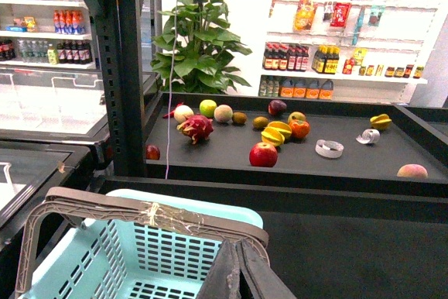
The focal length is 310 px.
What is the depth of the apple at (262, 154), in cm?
103.0
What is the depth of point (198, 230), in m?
0.323
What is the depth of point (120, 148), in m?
0.842
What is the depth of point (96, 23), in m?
0.673
